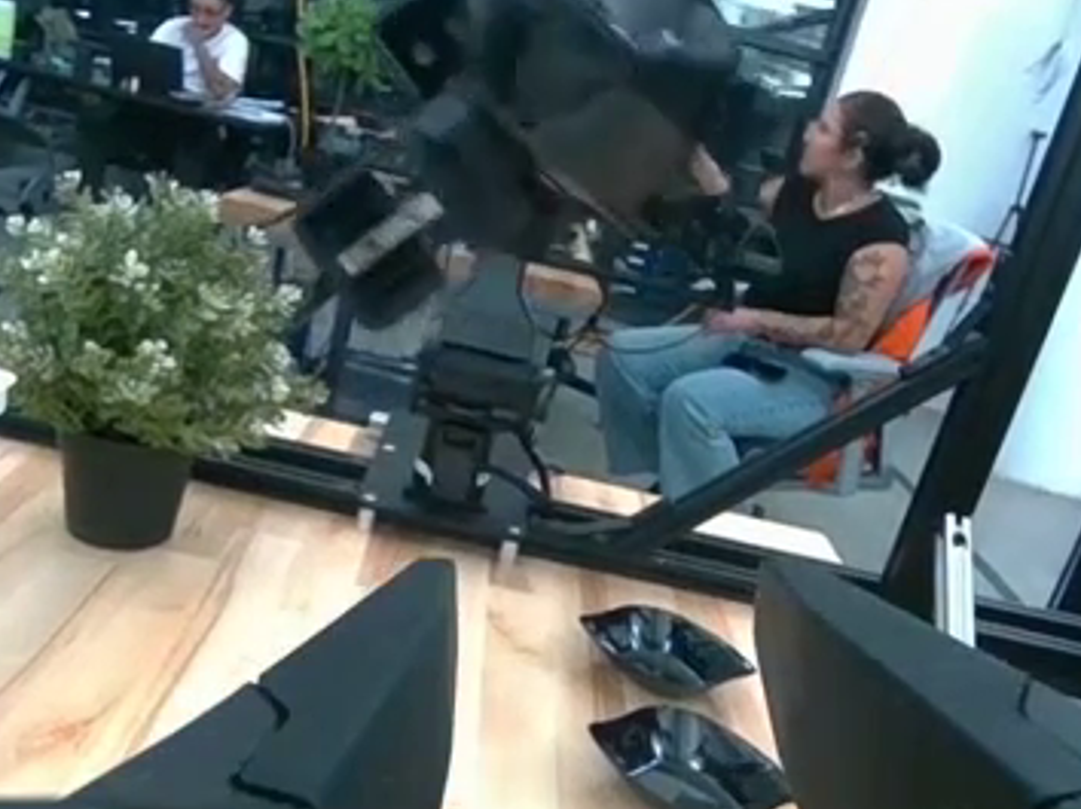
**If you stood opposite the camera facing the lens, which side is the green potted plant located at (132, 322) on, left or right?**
Right.

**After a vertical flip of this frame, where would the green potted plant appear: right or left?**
Left.

